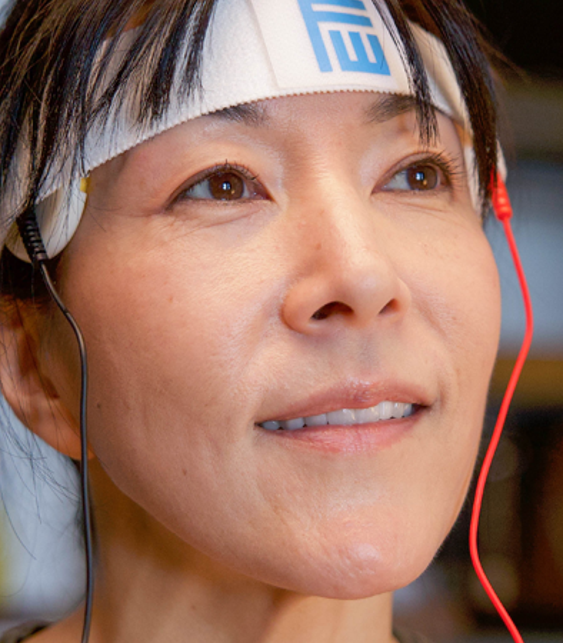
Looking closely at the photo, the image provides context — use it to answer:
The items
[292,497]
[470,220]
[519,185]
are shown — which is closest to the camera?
[292,497]

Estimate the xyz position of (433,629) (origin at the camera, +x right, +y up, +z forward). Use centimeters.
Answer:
(27, -55, 210)

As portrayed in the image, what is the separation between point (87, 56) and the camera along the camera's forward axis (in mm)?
810

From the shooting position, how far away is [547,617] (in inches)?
87.7

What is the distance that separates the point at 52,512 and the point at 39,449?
1480 millimetres

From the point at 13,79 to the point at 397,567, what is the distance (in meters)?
0.43

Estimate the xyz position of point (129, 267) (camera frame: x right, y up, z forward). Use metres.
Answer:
(-0.10, 0.04, 0.79)

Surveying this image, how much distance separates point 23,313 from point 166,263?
0.55ft

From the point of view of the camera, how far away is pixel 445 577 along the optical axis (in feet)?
7.83

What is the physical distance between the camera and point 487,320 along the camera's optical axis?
832mm

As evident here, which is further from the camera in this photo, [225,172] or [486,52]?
[486,52]

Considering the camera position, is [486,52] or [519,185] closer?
[486,52]

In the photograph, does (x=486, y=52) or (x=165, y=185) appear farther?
(x=486, y=52)

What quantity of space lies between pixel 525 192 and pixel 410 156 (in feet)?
6.21

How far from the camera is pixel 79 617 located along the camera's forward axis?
0.92 meters

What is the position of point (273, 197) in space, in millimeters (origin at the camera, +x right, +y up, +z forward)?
(-5, 82, 790)

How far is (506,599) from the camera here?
2.31m

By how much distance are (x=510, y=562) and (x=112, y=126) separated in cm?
173

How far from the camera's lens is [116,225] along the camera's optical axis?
0.81 m

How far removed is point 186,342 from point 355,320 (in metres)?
0.11

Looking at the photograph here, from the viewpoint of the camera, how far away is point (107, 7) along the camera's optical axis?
810 mm

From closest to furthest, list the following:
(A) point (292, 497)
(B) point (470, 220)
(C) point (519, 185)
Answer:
(A) point (292, 497)
(B) point (470, 220)
(C) point (519, 185)

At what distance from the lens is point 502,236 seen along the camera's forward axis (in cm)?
227
